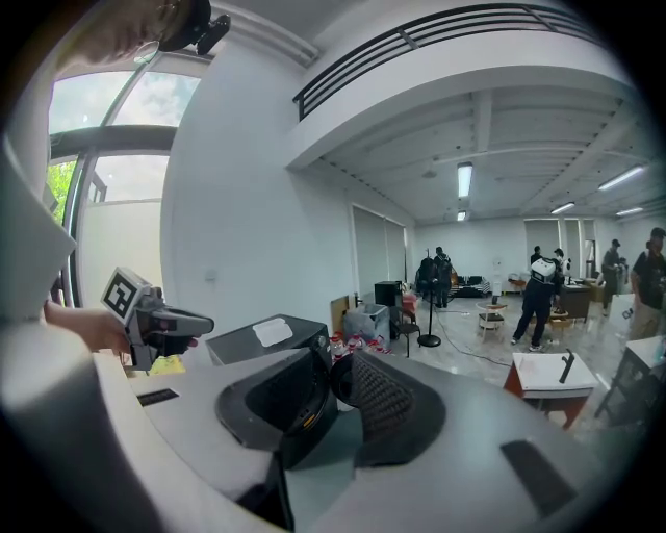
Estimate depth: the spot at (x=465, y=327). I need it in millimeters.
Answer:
2696 mm
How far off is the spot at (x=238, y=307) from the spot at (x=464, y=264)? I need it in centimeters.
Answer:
662 cm
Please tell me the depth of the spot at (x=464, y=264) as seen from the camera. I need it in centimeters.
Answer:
465 cm
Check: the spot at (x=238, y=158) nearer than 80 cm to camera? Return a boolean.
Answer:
false
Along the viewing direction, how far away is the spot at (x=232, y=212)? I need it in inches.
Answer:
48 in
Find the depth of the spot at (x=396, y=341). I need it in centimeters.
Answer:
271 cm
